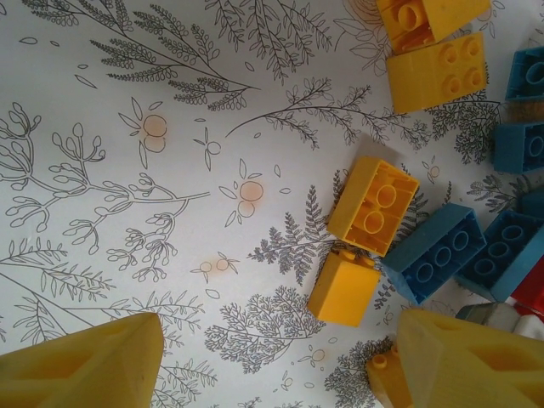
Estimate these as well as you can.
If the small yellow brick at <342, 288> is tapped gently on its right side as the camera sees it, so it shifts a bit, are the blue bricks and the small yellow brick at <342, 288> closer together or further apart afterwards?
further apart
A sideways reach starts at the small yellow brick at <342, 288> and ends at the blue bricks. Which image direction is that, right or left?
right
